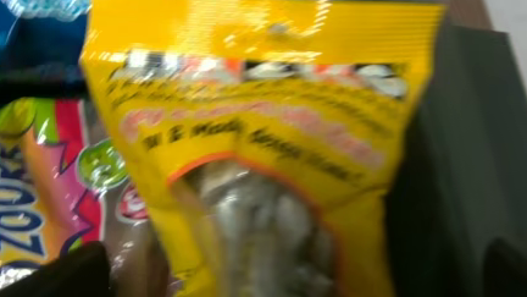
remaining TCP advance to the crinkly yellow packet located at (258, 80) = 2.9 cm.
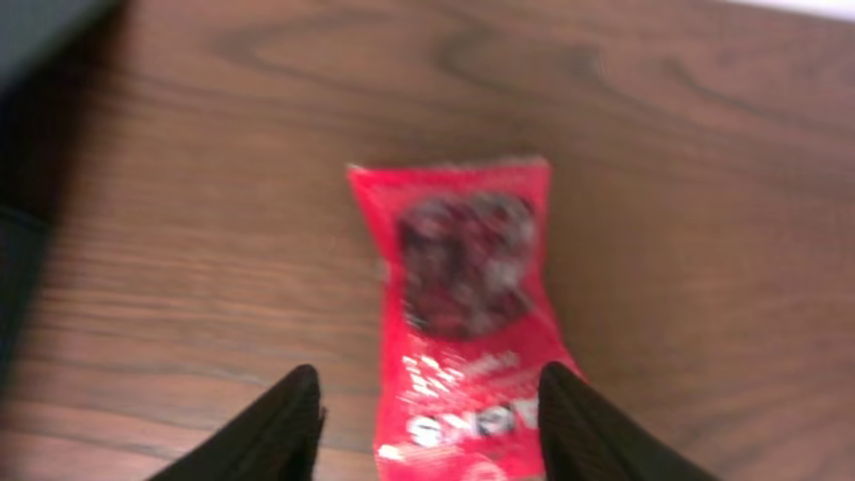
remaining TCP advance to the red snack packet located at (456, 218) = 13.5 cm.
